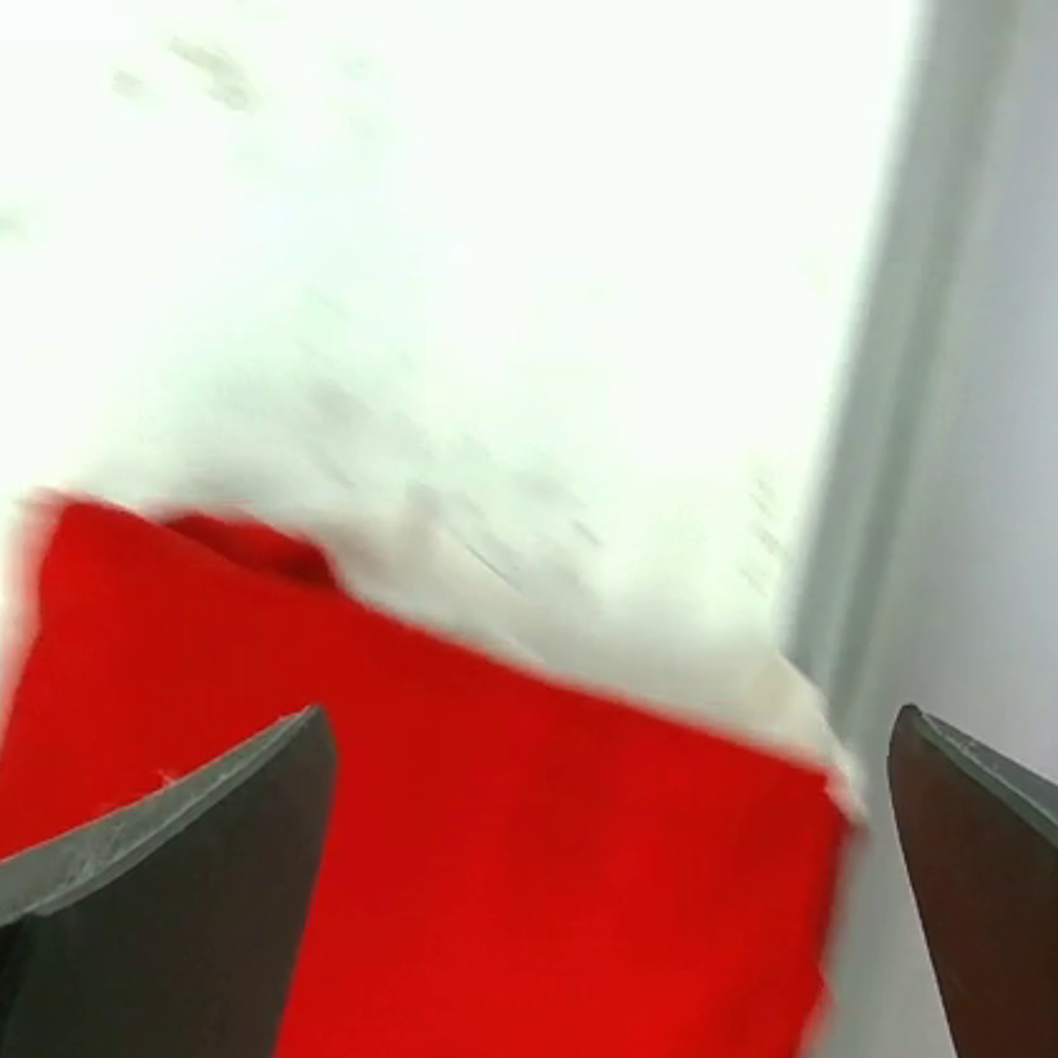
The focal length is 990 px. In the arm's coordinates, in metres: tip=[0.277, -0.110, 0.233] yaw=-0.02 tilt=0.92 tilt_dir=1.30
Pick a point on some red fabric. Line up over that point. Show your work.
Red fabric: pixel (557, 988)
Where the gripper would land: (455, 686)
Gap right in the picture ≈ 0.033 m
Gap up in the picture ≈ -0.095 m
Picture right, in the arm's axes = (cos(yaw), sin(yaw)) = (cos(-0.02), sin(-0.02)) = (1.000, -0.020)
Picture up, in the arm's axes = (-sin(yaw), cos(yaw)) = (0.020, 1.000)
Move = gap right · picture right + gap up · picture up = 0.033 · (1.000, -0.020) + (-0.095) · (0.020, 1.000) = (0.031, -0.096) m
New position = tip + move = (0.277, -0.110) + (0.031, -0.096) = (0.308, -0.206) m
Distance to move = √(0.031² + (-0.096)²) = 0.101 m
Lined up already (within 0.02 m)? 0.101 ≥ 0.02, so no
